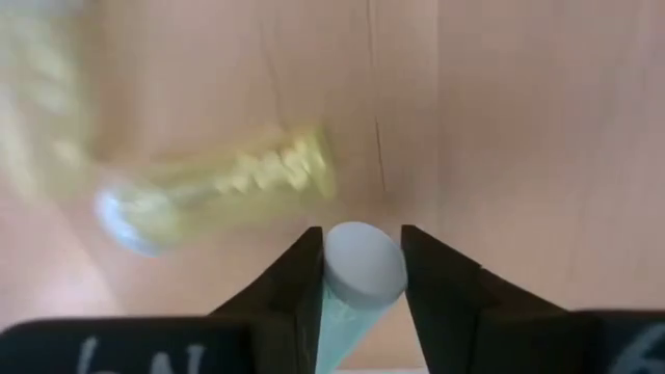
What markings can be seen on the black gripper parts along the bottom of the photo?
They have pale, handwritten-looking marks on them.

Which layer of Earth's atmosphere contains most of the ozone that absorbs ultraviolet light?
Most of that ozone is found in the stratosphere.

Depth of the yellow vial at (217,187) from the viewer? (in millimetres) Answer in JSON.
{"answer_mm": 118}

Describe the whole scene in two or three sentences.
A black two-fingered gripper is at the bottom of the view, with a pale blue-green tube with a whitish round end between its fingers. Beyond it, a blurry yellow tube-like object lies on a light brown, wood-like surface. Another blurry yellowish object is partly visible at the upper left.

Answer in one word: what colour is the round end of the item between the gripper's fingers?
White

